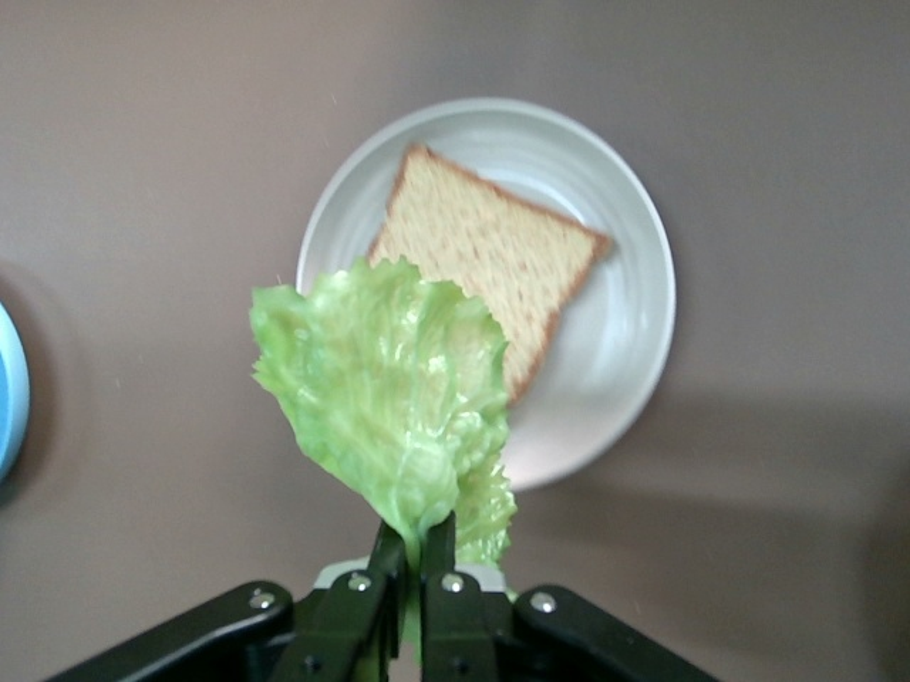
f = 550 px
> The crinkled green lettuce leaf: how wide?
0.059m
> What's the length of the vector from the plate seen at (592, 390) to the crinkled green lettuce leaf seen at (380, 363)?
0.163m
